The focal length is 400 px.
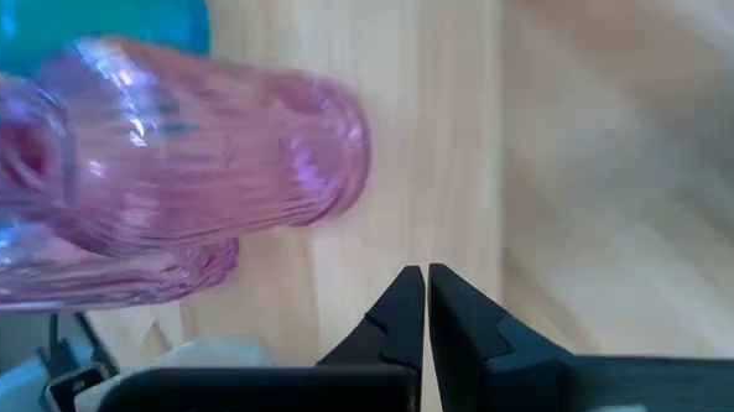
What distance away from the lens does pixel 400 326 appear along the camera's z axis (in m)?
0.069

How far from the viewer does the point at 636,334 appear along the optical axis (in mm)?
168

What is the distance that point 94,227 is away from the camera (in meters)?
0.108

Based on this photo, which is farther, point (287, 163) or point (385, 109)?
point (385, 109)

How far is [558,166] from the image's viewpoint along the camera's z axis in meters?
0.176

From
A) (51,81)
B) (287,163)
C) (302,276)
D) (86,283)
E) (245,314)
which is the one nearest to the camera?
(51,81)

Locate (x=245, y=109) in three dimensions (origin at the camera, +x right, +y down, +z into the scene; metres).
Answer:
(-0.039, -0.031, 0.133)

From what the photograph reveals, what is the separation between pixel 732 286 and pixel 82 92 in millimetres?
229

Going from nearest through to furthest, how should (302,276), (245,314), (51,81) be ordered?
(51,81)
(302,276)
(245,314)

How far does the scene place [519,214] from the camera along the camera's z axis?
0.187 m

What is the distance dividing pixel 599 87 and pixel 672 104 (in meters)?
0.028

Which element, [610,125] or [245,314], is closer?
[610,125]

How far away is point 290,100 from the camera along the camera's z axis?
0.150 meters

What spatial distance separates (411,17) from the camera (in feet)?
0.511

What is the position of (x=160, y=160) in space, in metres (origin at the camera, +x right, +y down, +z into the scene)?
(-0.056, -0.012, 0.110)

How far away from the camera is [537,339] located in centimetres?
6.3

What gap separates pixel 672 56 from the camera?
0.493 ft

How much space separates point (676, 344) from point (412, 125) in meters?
0.144

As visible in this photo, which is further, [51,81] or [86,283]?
[86,283]

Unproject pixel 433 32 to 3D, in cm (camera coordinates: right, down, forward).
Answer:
(2.5, -6.6, 15.2)

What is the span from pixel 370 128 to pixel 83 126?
0.328 feet

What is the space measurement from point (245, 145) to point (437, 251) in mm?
84

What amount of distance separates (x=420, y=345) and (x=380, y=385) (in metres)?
0.031
